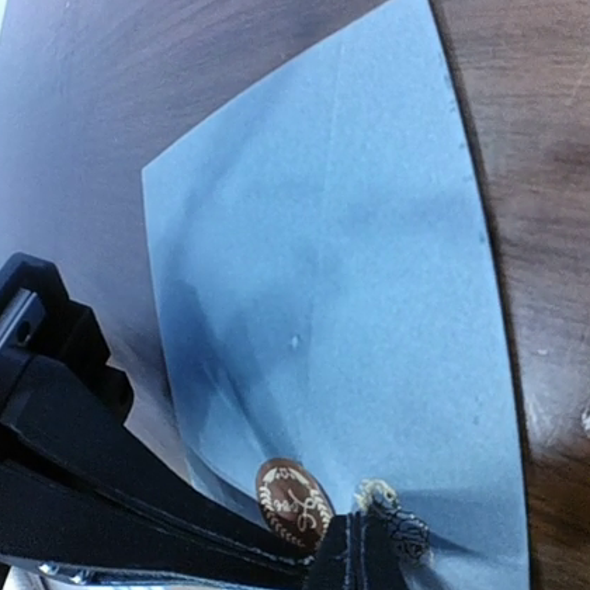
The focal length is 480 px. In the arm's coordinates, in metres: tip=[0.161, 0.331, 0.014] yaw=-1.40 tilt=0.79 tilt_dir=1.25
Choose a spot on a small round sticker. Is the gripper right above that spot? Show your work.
Small round sticker: pixel (294, 505)
Where the gripper would land: (369, 529)
Error right in the picture ≈ -0.023 m
Error up in the picture ≈ -0.001 m
Picture right, in the arm's axes = (cos(yaw), sin(yaw)) = (cos(-1.40), sin(-1.40)) = (0.170, -0.985)
Picture up, in the arm's axes = (-sin(yaw), cos(yaw)) = (0.985, 0.170)
Move = error right * picture right + error up * picture up = -0.023 * (0.170, -0.985) + (-0.001) * (0.985, 0.170) = (-0.005, 0.022) m
Goal = tip + move = (0.161, 0.331) + (-0.005, 0.022) = (0.156, 0.353) m
Length of the move = sqrt((-0.005)^2 + 0.022^2) = 0.023 m
Lined up (within 0.02 m)? 0.023 >= 0.02, so no
